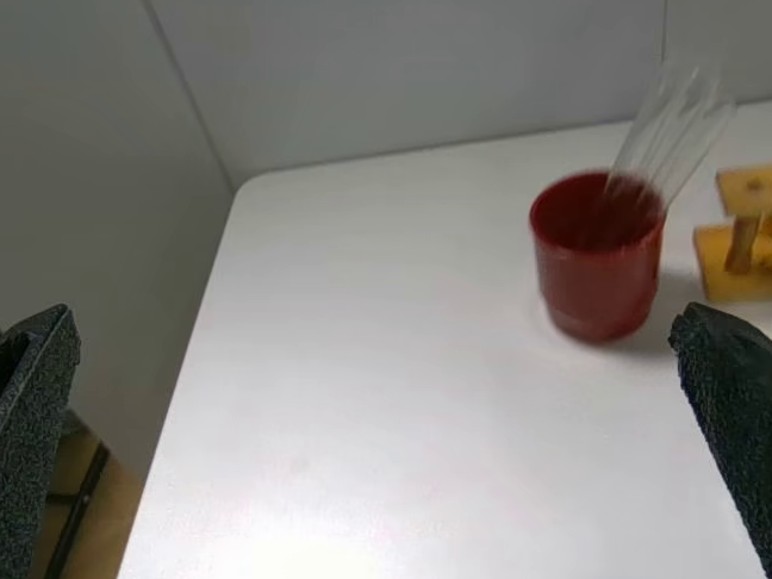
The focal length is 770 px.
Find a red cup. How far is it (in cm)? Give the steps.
Pixel: (595, 234)
Edges: (590, 171), (616, 339)
Apparent span = √((616 - 590)² + (339 - 171)²) = 170 px
True span ≈ 11.1 cm
Depth = focal length × true span / apparent span = 770 × 11.1 / 170 = 50.3 cm
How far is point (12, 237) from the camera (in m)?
0.907
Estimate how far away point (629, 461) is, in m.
0.460
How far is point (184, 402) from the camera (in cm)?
59.7
